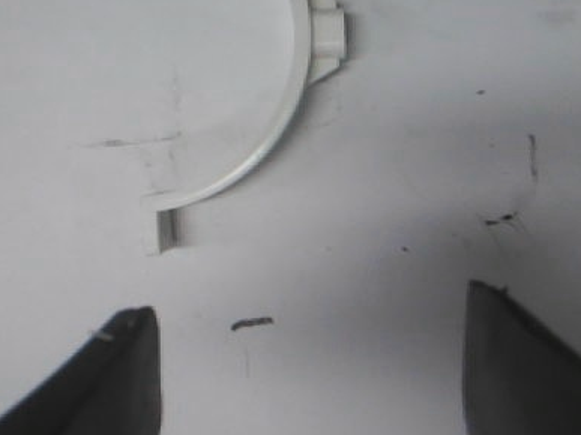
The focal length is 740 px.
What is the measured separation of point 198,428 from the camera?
0.280 metres

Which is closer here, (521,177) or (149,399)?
(149,399)

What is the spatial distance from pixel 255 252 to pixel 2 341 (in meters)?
0.099

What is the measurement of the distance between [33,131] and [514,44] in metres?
0.179

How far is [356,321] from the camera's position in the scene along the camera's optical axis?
0.274 metres

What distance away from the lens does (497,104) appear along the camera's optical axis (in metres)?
0.266

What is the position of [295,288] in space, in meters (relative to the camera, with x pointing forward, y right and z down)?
(0.275, 0.002, 0.026)

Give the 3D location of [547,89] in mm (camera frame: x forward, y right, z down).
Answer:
(264, 93, -46)

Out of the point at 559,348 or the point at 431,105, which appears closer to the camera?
the point at 559,348

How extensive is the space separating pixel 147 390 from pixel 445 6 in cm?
20.0

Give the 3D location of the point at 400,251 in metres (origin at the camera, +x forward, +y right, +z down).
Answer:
(0.272, 0.040, 0.012)

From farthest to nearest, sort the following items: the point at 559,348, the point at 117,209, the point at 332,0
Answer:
the point at 117,209 → the point at 332,0 → the point at 559,348

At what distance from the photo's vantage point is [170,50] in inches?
10.59

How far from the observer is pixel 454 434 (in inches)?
10.87

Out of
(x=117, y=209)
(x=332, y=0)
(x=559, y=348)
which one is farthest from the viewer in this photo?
(x=117, y=209)

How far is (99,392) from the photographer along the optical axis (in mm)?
90

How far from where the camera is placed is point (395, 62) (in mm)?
266

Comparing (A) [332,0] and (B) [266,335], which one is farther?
(B) [266,335]

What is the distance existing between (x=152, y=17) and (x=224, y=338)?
121mm

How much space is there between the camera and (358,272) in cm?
27.3

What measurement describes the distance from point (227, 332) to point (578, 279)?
0.129 metres

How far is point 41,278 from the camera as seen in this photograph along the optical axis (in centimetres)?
27.9

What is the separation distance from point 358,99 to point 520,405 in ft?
0.608
